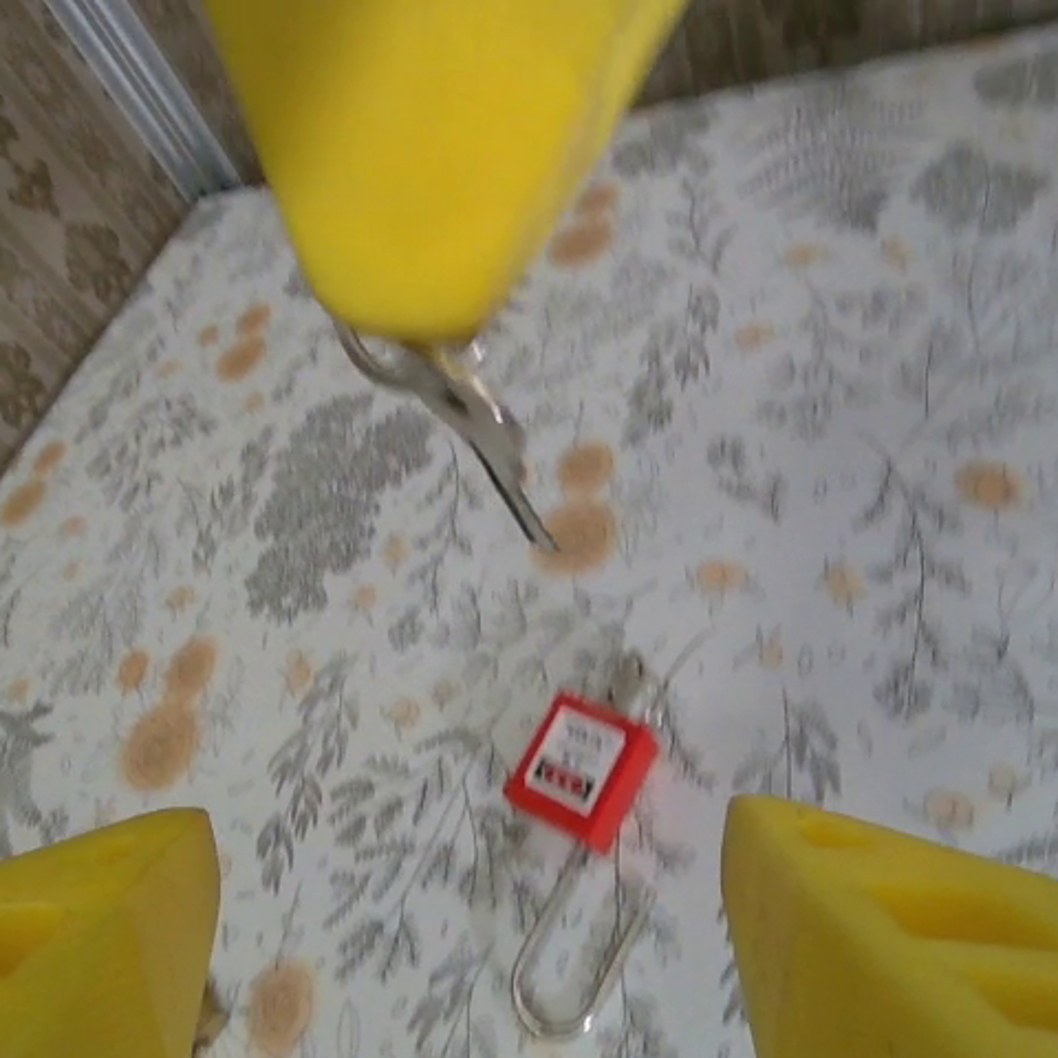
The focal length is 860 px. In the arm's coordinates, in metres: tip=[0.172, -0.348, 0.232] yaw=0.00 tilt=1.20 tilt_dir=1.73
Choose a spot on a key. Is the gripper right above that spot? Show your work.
Key: pixel (479, 430)
Where the gripper would land: below the image
Offset right in the image ≈ 0.016 m
Offset up in the image ≈ 0.029 m
Image right, in the arm's axes = (cos(yaw), sin(yaw)) = (cos(0.00), sin(0.00)) = (1.000, 0.000)
Image up, in the arm's axes = (-sin(yaw), cos(yaw)) = (0.000, 1.000)
Move = offset right × image right + offset up × image up = 0.016 × (1.000, 0.000) + 0.029 × (0.000, 1.000) = (0.016, 0.029) m
Goal = tip + move = (0.172, -0.348) + (0.016, 0.029) = (0.188, -0.319) m
Distance to move = √(0.016² + 0.029²) = 0.033 m
Lined up (within 0.02 m)? 0.033 ≥ 0.02, so no
